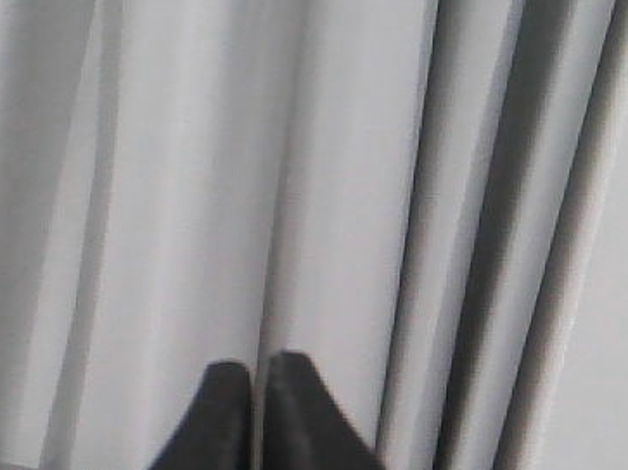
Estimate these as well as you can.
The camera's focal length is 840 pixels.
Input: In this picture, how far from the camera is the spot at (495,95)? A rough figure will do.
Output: 70 centimetres
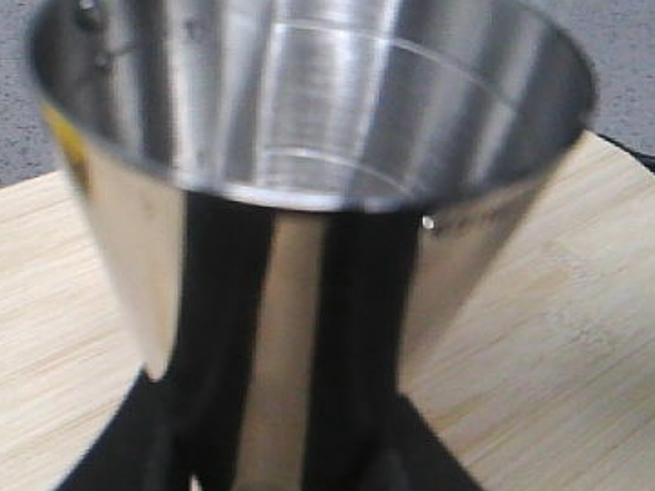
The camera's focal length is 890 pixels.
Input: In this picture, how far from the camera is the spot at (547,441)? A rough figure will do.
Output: 23 centimetres
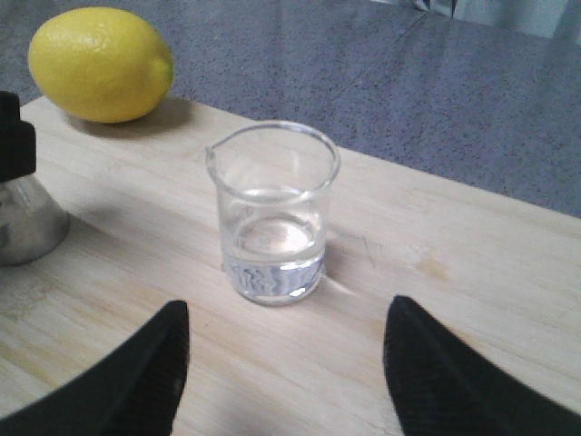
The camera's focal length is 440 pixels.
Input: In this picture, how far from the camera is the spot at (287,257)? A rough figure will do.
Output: 17 centimetres
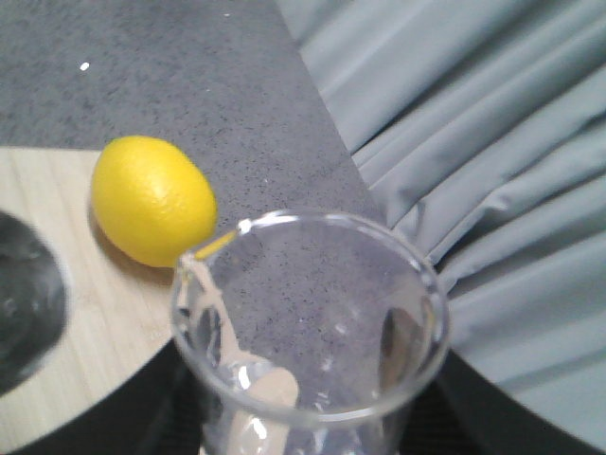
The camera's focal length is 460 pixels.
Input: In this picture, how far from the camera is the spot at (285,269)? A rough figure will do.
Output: 10 centimetres
